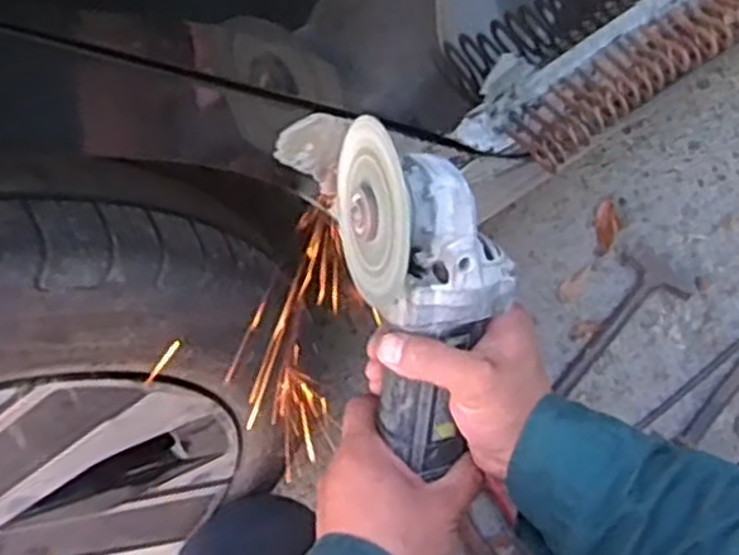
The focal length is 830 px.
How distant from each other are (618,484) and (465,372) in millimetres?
103

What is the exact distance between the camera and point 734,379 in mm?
888

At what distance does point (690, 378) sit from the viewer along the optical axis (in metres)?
0.905

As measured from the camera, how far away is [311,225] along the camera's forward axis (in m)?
0.512

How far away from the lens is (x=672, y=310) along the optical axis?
940mm

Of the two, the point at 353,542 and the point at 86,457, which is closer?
the point at 353,542

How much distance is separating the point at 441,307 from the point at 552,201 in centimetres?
61.6

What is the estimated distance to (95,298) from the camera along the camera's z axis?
1.550 ft

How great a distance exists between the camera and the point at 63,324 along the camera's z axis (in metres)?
0.466

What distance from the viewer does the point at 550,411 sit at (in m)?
0.468

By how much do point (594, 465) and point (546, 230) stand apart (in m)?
0.601

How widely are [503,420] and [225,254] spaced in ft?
0.680

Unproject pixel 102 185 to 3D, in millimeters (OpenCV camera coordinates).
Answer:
(-142, -52, 495)

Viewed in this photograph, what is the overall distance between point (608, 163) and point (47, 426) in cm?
73.6

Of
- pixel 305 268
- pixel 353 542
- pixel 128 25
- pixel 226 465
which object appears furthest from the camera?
pixel 226 465

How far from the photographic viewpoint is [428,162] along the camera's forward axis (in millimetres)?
443

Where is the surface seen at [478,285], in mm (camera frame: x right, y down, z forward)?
(60, 4, 448)

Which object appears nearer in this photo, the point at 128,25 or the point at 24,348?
the point at 128,25

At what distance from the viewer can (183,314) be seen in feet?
1.724

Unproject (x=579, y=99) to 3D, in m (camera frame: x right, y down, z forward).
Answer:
(0.149, -0.126, 0.565)

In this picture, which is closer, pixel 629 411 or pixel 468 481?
pixel 468 481

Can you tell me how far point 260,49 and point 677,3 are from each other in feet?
1.090

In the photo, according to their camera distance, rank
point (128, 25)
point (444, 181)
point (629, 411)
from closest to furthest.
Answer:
point (128, 25)
point (444, 181)
point (629, 411)
